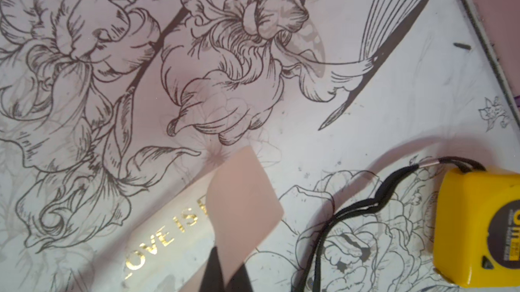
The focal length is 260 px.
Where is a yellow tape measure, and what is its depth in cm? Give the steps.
Position in the image: (499, 216)
Edges: (496, 286), (500, 170)
Apparent size = √((500 − 496)² + (286 − 170)²) = 116 px
Actual size ≈ 5.7 cm
Depth = focal length × actual size ÷ apparent size = 260 × 5.7 ÷ 116 = 12.8 cm
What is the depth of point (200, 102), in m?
0.135
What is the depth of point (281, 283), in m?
0.148
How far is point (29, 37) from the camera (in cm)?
12.2
